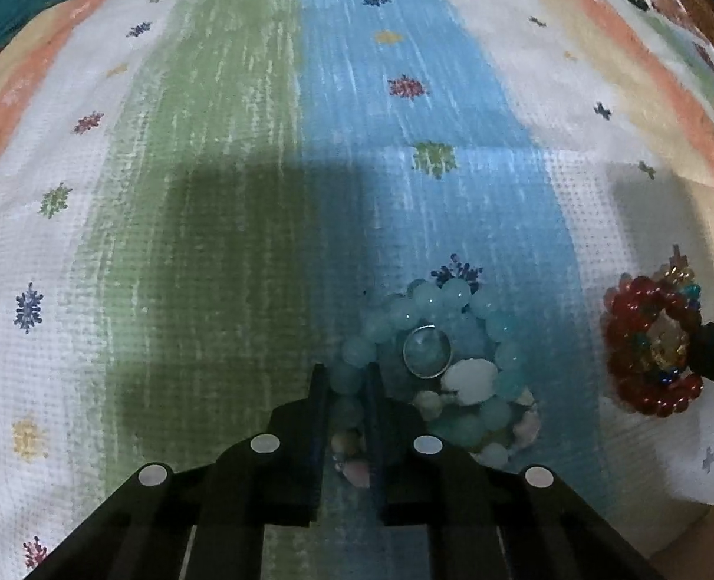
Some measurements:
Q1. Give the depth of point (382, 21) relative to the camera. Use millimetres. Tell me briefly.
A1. Point (382, 21) has a depth from the camera of 195 mm.

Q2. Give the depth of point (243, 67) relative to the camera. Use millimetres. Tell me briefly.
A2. Point (243, 67) has a depth from the camera of 172 mm.

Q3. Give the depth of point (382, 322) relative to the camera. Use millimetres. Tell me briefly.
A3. Point (382, 322) has a depth from the camera of 126 mm.

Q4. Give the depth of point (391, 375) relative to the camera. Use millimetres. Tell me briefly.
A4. Point (391, 375) has a depth from the camera of 120 mm.

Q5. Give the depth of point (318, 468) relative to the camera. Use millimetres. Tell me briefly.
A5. Point (318, 468) has a depth from the camera of 73 mm.

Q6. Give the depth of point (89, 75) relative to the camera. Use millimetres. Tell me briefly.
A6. Point (89, 75) has a depth from the camera of 170 mm.

